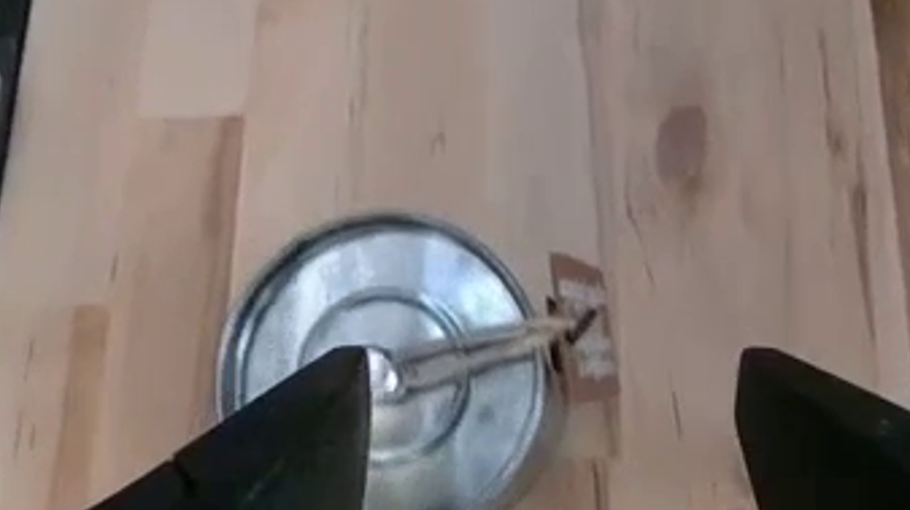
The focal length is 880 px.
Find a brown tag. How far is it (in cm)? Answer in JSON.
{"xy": [581, 287], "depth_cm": 28.5}
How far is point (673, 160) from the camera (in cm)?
29.2
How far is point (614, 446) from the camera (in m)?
0.269
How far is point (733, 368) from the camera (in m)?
0.271
